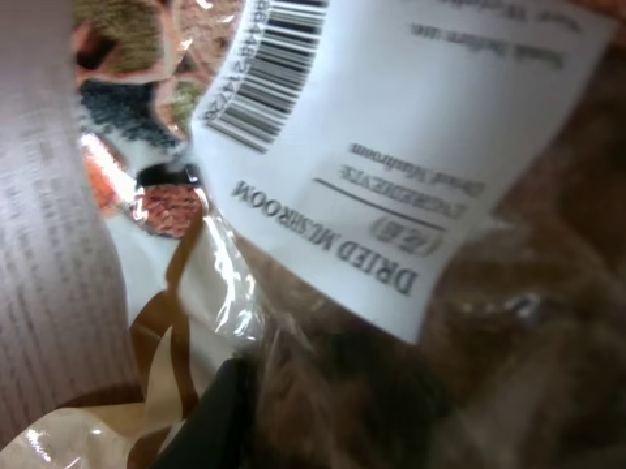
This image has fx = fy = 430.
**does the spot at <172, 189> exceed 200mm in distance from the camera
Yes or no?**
no

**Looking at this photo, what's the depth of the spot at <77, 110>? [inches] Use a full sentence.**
The spot at <77, 110> lies at roughly 3.2in from the camera.

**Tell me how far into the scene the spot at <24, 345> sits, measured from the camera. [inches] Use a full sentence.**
The spot at <24, 345> is at a depth of 3.7in.

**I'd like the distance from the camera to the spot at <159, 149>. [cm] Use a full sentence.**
In this image, the depth of the spot at <159, 149> is roughly 8.2cm.

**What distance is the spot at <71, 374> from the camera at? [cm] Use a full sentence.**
The z-distance from the camera to the spot at <71, 374> is 9.7cm.

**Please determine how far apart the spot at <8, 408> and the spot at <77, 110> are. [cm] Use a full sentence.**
A string stretched from the spot at <8, 408> to the spot at <77, 110> would measure 7.4cm.

